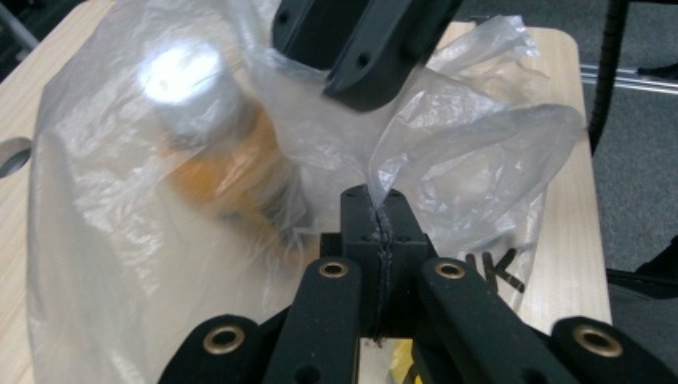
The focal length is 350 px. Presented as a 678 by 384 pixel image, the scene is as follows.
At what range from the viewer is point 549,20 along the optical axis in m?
1.322

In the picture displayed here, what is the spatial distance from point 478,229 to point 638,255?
3.050ft

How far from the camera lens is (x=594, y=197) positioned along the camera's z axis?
258 millimetres

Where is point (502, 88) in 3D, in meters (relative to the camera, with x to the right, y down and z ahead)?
(0.141, -0.089, 0.298)

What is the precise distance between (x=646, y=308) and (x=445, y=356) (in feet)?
1.116

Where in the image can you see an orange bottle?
[227,160]

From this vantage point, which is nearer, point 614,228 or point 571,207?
point 571,207

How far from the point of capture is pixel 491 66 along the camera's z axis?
30.5 centimetres

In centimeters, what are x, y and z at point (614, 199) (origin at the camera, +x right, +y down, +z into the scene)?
(74.6, 1.9, 93.1)

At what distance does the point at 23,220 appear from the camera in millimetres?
295

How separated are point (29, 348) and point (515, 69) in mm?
440

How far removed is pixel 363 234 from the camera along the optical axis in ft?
0.284

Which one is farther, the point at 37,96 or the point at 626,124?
the point at 626,124

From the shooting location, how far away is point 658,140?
39.62 inches

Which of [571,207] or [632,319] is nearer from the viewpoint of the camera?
[571,207]

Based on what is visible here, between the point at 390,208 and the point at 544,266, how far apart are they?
0.623 feet

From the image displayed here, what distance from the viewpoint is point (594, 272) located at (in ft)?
0.763

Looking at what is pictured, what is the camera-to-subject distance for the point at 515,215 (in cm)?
22.8
